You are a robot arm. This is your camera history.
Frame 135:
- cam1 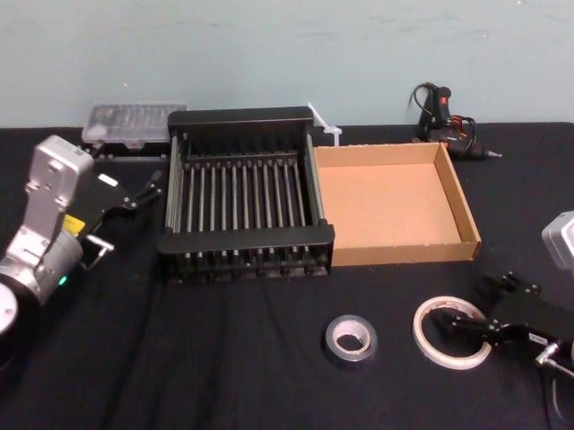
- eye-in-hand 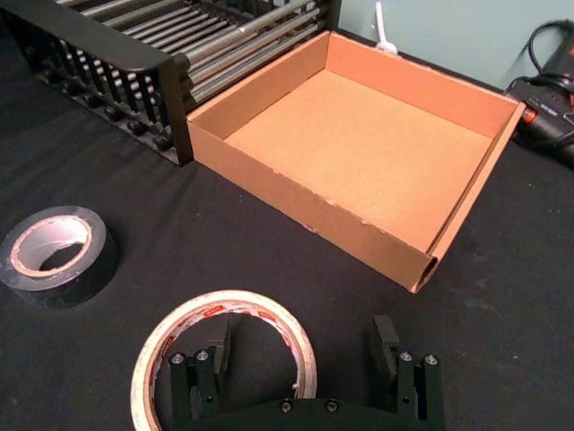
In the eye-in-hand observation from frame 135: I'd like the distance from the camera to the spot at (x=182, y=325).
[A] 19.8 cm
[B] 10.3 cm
[A] 19.8 cm
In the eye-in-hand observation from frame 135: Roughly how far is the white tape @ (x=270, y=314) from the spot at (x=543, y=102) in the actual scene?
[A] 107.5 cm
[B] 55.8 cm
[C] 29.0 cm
[C] 29.0 cm
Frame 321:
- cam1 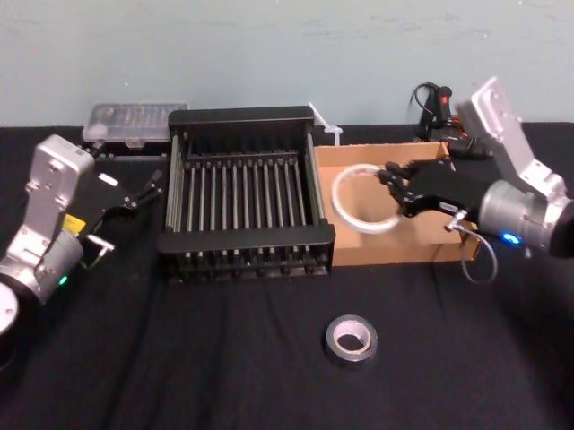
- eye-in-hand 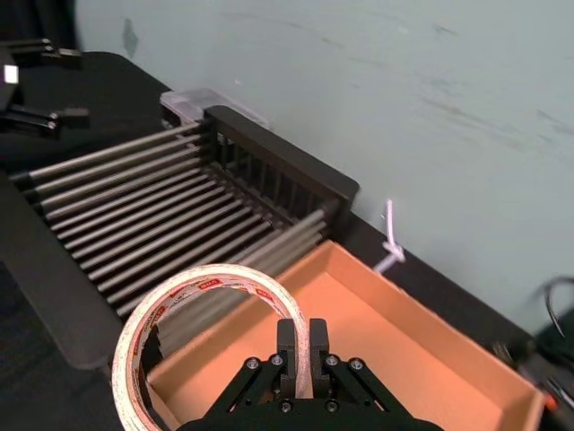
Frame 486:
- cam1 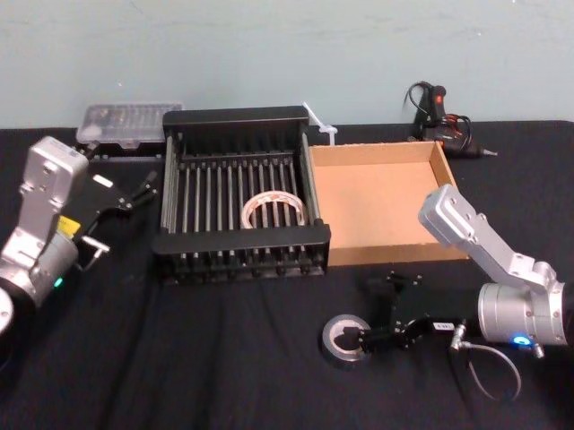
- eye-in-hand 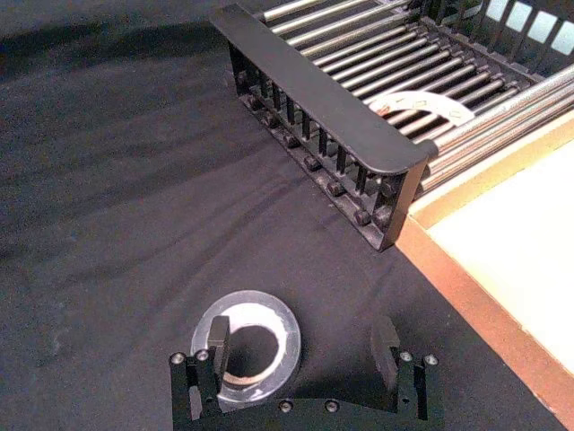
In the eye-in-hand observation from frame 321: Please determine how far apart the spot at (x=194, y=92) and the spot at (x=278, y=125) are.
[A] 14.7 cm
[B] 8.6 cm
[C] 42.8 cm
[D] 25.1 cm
[A] 14.7 cm
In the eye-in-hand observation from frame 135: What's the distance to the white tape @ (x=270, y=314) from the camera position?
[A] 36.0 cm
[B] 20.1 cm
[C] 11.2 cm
[B] 20.1 cm
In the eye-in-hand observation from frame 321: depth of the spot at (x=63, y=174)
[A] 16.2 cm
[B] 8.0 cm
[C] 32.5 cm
[C] 32.5 cm
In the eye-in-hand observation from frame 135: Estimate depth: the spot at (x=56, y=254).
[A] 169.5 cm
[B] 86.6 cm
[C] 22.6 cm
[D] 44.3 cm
[C] 22.6 cm
